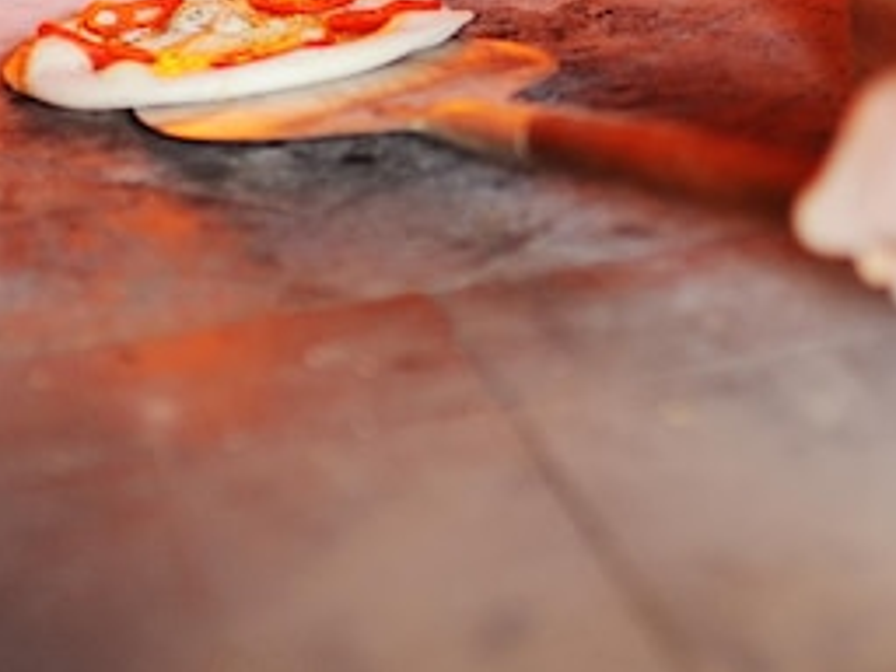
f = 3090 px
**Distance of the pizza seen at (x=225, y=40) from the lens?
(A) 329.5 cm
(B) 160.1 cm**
B

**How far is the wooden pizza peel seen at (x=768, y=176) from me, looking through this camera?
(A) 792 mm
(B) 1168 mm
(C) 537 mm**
B

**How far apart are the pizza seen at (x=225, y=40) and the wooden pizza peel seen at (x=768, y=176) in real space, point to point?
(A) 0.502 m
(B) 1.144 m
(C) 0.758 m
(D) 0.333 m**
A

